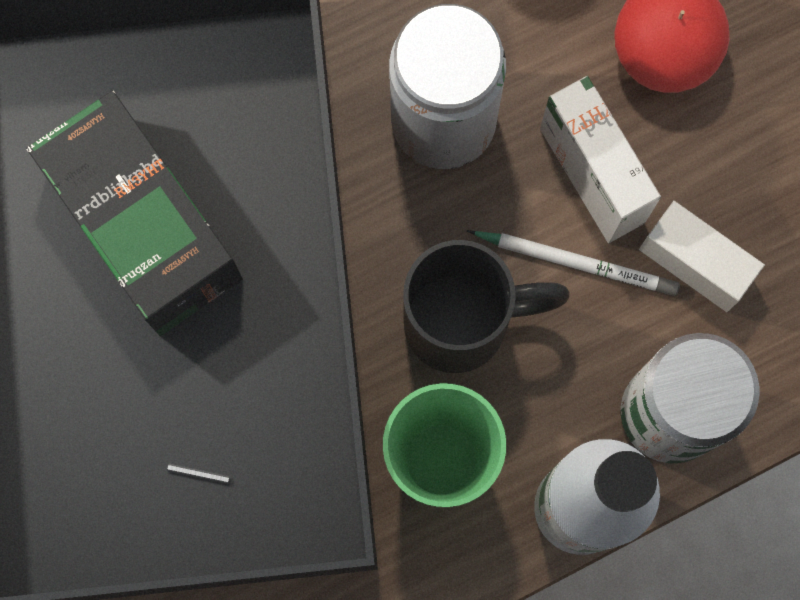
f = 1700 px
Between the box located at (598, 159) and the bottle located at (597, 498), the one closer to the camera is the bottle.
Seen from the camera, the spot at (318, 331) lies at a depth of 110.2 cm.
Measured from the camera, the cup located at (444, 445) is 108.8 cm away.
